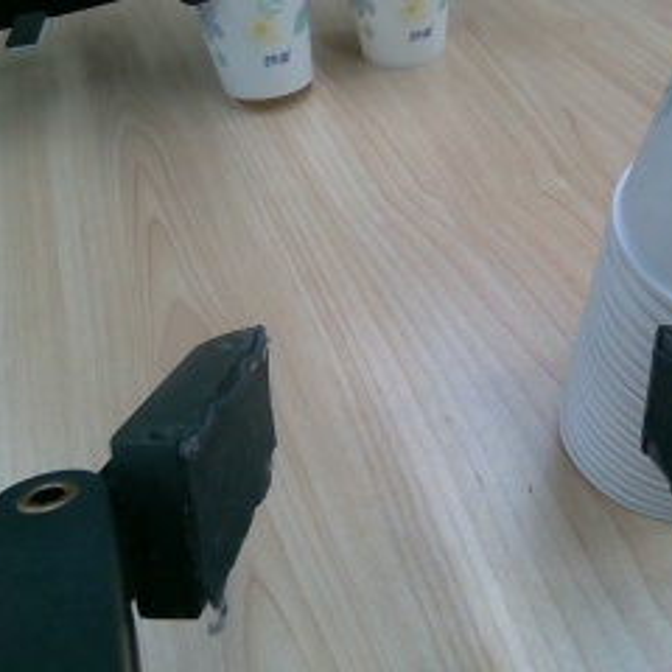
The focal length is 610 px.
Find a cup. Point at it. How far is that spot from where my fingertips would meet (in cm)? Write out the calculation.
Where the fingertips would meet: pixel (458, 371), depth ~ 11.2 cm
Cup: pixel (256, 32), depth ~ 31.0 cm
Forward = object depth - fingertip depth = 31.0 - 11.2 = 19.8 cm
Right of the fingertips ~ -8.7 cm
Down from the fingertips ~ -16.1 cm
Distance = sqrt(forward**2 + right**2 + down**2) = sqrt(19.8**2 + (-8.7)**2 + (-16.1)**2) = 27.0 cm
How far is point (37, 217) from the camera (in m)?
0.305
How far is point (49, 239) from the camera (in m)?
0.295
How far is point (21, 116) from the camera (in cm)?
36.2
